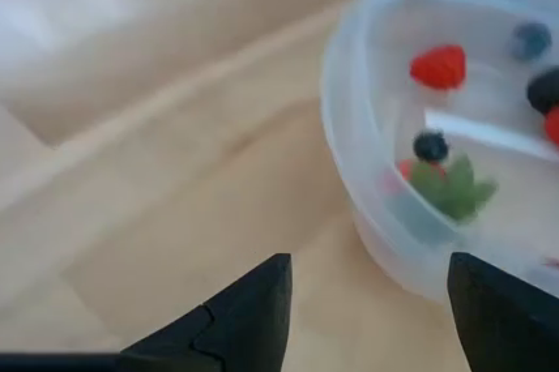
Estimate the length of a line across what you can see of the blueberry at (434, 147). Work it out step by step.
Physical size ~ 1.6 cm
Opposite edges: (413, 147), (447, 147)
Size in pixels = 447 - 413 = 34 px
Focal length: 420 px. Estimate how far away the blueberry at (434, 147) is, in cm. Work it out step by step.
Distance from the camera = focal length * physical size / size in pixels = 420 * 1.6 / 34 = 19.8 cm
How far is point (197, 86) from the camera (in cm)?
19.1
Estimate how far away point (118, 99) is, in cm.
17.6
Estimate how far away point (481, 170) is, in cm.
20.2
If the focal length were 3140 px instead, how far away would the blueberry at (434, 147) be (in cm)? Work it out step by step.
Distance from the camera = focal length * physical size / size in pixels = 3140 * 1.6 / 34 = 147.8 cm
